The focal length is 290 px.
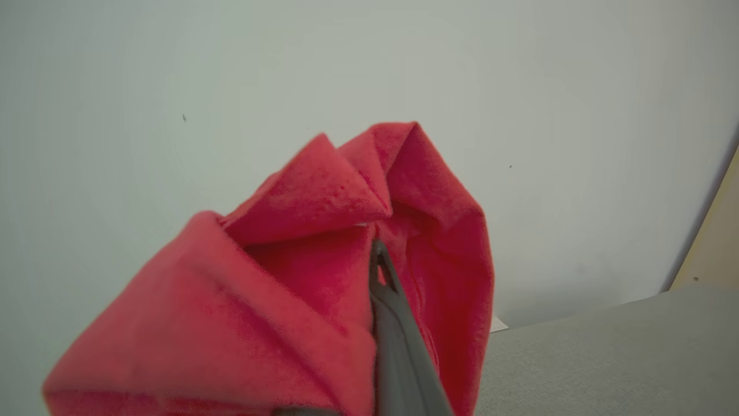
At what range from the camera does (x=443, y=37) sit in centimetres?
39.2

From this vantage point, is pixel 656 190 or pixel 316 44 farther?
pixel 656 190

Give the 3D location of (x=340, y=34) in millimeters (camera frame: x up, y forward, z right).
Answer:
(258, 364, -35)

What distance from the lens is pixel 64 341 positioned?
427mm

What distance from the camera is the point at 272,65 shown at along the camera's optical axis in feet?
1.18

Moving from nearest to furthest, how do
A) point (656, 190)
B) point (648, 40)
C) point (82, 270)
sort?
point (82, 270) < point (648, 40) < point (656, 190)

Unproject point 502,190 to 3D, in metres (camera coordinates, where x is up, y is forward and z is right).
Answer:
(0.074, 0.508, 0.246)

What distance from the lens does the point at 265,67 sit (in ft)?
1.18

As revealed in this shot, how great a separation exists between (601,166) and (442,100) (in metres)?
0.37

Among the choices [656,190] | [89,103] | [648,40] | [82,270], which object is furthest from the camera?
[656,190]

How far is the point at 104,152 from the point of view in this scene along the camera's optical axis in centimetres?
35.2

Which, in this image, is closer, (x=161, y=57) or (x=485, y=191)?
(x=161, y=57)

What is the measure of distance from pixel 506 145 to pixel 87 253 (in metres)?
0.67

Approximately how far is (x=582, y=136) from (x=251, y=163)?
575 mm

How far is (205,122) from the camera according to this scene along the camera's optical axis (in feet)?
1.21

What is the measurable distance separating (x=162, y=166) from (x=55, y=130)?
0.13m

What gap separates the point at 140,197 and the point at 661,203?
1028mm

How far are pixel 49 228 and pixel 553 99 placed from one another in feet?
2.58

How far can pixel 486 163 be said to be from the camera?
0.48 metres

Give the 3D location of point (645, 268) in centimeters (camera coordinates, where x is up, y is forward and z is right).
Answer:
(-9.9, 69.9, 72.5)

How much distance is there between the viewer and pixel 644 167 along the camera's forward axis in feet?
1.85

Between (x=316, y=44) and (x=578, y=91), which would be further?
(x=578, y=91)

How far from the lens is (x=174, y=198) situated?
15.42 inches
